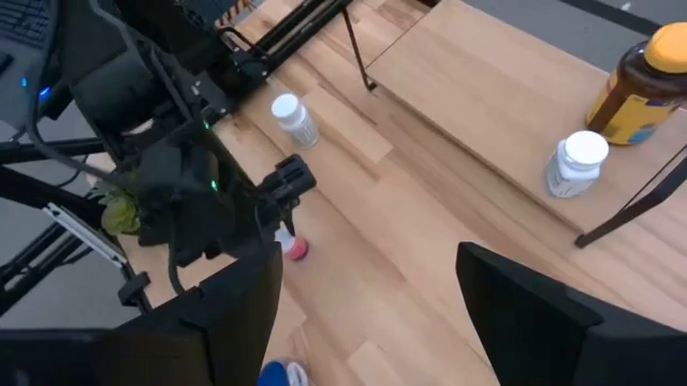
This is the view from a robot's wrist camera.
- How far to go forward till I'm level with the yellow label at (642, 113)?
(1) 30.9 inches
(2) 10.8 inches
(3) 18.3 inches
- 2
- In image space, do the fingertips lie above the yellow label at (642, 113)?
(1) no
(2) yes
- 1
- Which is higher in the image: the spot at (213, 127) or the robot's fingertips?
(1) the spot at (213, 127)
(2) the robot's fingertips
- 1
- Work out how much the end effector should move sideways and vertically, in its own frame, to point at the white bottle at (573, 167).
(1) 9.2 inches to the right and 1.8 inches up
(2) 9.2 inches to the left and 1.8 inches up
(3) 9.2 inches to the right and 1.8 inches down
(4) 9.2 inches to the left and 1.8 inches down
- 3
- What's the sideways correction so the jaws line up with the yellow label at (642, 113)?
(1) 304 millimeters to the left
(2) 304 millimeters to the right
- 2
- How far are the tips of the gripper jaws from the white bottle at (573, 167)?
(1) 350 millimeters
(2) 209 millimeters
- 1
